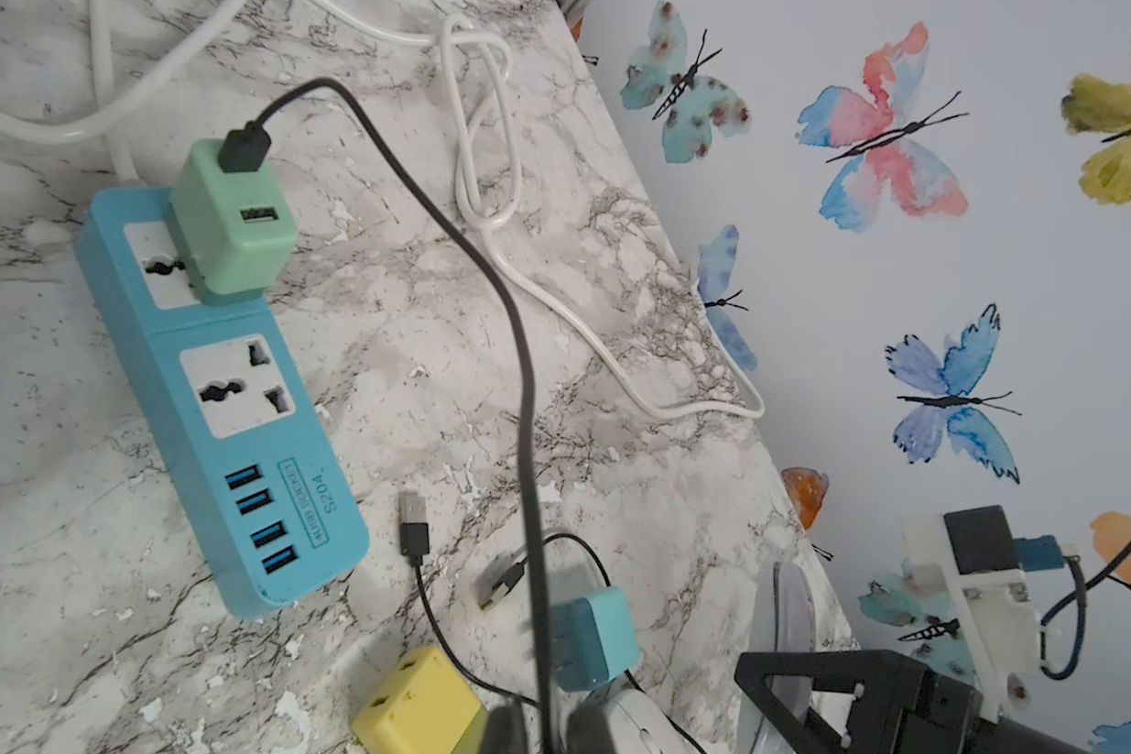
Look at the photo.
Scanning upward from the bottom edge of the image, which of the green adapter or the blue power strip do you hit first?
the blue power strip
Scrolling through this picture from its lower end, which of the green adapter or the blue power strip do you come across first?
the blue power strip
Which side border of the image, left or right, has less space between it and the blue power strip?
left
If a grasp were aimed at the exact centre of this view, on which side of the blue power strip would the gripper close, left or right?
right
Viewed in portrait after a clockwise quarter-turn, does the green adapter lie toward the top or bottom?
top
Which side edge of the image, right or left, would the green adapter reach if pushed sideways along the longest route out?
right
